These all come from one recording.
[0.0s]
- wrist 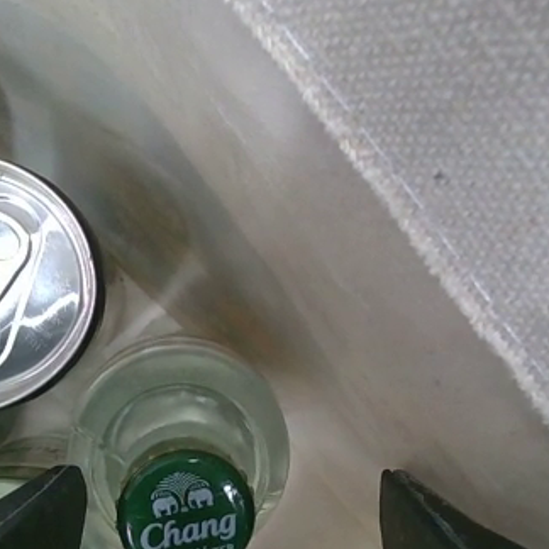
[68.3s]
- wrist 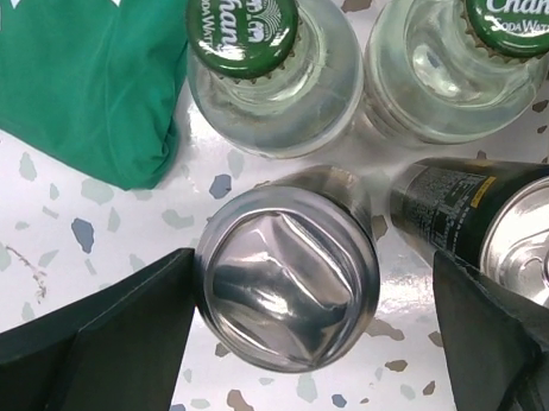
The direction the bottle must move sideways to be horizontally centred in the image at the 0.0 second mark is right.
